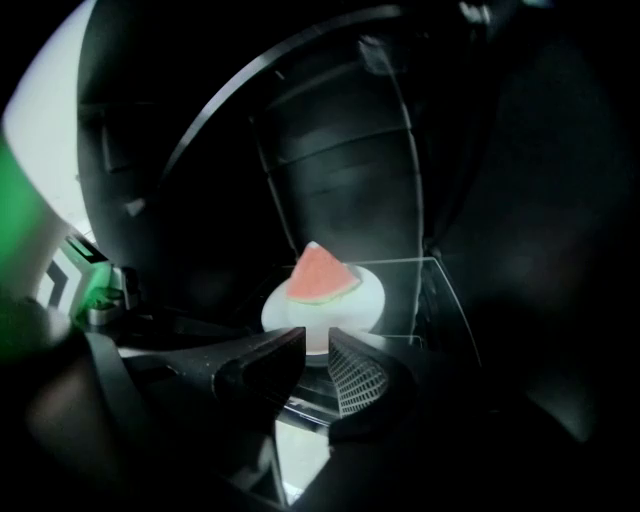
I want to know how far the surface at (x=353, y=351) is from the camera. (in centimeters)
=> It's 8 cm away.
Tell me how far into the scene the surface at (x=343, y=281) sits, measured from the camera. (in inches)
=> Depth: 8 in.
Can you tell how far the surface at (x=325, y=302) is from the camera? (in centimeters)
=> Maybe 19 cm.
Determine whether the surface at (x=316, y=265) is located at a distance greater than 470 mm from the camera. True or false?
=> False
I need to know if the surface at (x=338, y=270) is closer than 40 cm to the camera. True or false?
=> True
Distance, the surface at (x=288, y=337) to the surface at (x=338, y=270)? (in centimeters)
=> My estimate is 12 cm.
